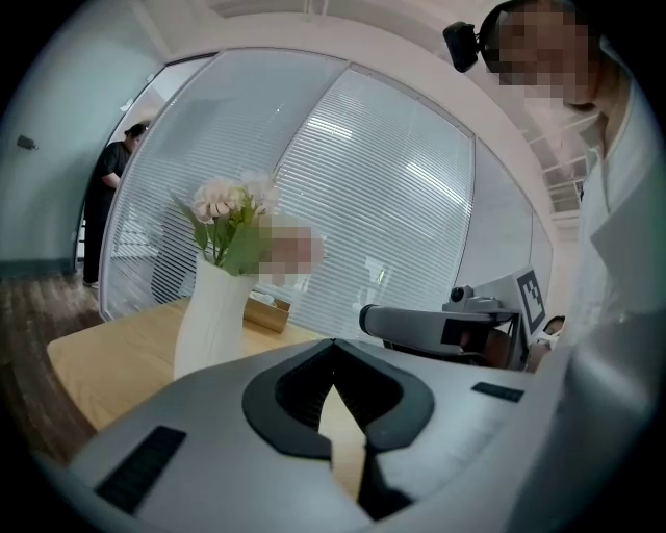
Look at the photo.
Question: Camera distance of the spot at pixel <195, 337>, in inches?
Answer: 4.9 inches.

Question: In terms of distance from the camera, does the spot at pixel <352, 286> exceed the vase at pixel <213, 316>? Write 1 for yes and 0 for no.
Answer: 1

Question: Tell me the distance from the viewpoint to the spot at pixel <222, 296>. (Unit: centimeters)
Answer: 13.8 centimeters.

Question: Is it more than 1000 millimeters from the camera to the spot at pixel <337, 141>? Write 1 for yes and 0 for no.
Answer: 0

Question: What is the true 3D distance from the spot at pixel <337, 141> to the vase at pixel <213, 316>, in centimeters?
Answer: 84.8 centimeters.

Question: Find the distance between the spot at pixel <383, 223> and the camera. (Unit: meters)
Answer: 0.696 meters.

